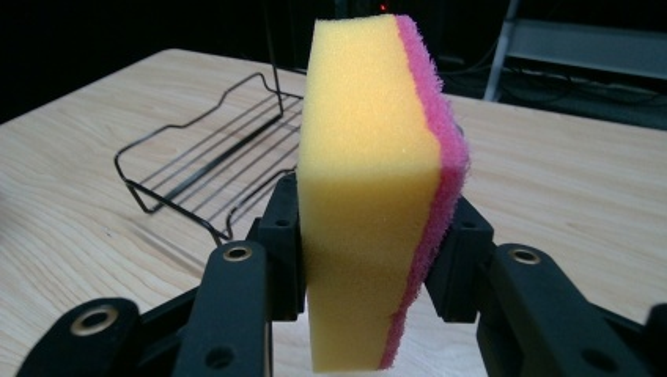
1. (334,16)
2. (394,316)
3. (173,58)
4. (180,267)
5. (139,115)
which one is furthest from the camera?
(334,16)

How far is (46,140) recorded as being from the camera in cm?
43.3

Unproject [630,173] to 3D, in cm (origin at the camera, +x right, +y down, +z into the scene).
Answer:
(26.8, -1.3, 30.6)

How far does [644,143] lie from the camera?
336mm

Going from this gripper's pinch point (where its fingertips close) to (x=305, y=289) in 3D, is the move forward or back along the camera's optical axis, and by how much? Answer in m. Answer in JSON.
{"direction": "back", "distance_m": 0.032}

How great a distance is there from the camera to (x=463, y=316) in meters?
0.081

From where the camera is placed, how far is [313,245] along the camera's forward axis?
71mm

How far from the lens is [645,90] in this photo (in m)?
1.614

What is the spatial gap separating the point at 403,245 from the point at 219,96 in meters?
0.473

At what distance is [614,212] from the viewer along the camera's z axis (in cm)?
27.5

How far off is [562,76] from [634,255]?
1925mm

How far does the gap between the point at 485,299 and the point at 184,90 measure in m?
0.535

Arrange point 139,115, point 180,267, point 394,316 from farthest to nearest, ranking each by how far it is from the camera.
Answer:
point 139,115, point 180,267, point 394,316

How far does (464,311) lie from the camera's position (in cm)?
8.1

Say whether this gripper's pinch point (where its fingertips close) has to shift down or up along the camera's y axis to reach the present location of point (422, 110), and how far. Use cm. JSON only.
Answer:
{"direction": "up", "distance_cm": 2.2}

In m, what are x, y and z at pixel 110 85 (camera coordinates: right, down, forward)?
(-0.357, -0.165, 0.546)

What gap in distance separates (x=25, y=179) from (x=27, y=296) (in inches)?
7.05

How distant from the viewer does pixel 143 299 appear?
250 millimetres

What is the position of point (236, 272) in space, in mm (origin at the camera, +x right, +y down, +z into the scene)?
(-18, 16, 64)

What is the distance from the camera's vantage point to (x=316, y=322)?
0.291ft

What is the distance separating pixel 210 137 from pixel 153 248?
6.54 inches

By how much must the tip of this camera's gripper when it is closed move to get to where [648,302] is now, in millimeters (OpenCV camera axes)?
(194, 67, 106)

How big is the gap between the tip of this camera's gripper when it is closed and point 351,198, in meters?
0.051

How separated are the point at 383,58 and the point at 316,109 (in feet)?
0.077

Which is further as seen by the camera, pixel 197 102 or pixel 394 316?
pixel 197 102

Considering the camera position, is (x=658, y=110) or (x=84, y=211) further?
(x=658, y=110)

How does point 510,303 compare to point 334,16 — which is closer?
point 510,303
